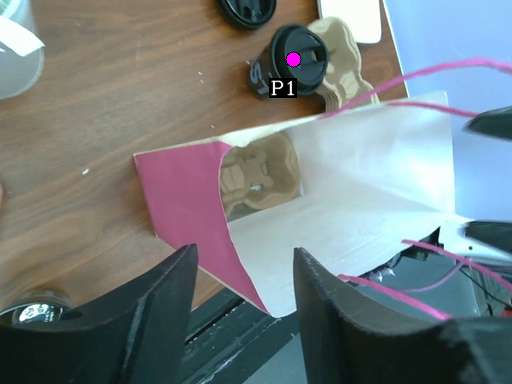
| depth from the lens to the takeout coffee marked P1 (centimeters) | 38.6 |
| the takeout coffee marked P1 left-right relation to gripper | right |
